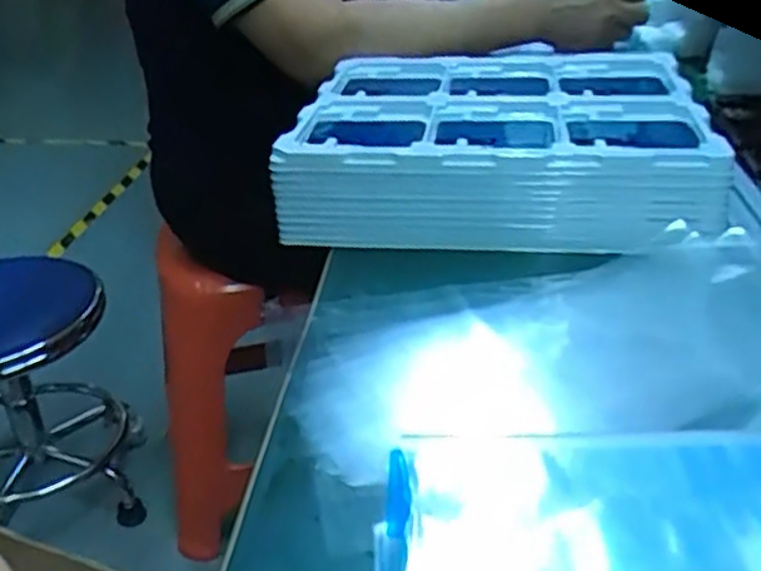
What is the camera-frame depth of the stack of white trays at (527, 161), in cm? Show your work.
Opposite edges: (271, 149), (730, 147)
Real span across the view ≈ 38.6 cm
Apparent span = √((730 − 271)² + (149 − 147)²) = 459 px
Focal length ≈ 810 px
Depth = focal length × real span / apparent span = 810 × 38.6 / 459 = 68.1 cm
